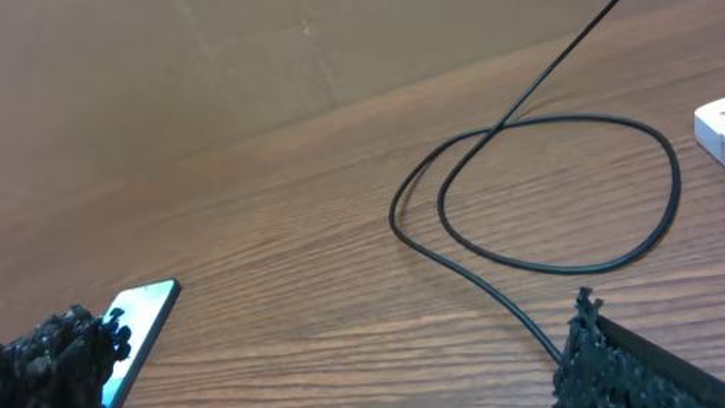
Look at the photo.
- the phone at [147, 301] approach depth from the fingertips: 0.27 m
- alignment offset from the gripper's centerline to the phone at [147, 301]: left by 0.18 m; down by 0.23 m
